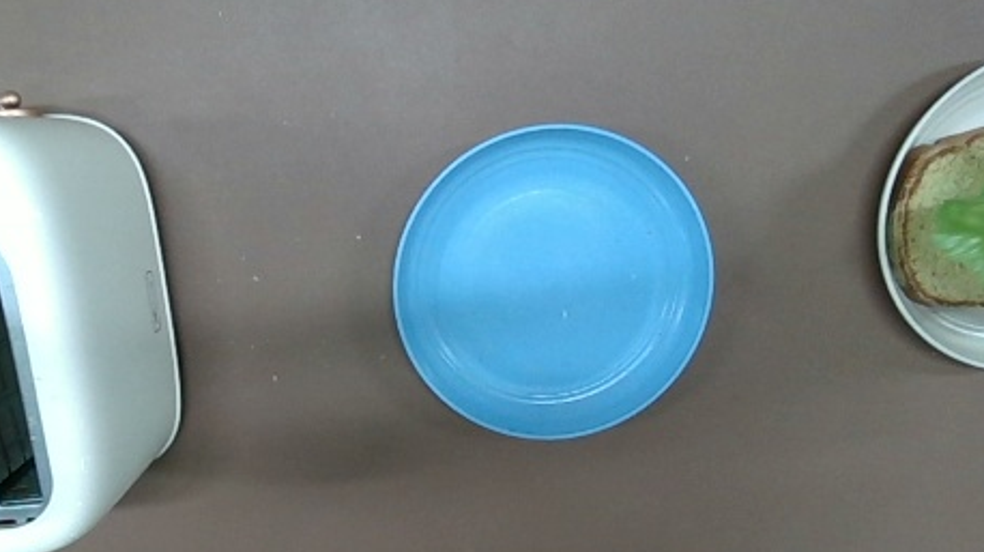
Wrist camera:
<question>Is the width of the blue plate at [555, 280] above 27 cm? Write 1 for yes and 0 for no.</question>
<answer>0</answer>
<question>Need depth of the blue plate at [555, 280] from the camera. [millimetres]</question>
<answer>Estimated at 535 mm.</answer>
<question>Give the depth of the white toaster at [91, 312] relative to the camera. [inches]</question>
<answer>Close to 16.3 in.</answer>
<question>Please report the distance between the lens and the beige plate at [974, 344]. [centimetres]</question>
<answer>Estimated at 52.5 cm.</answer>
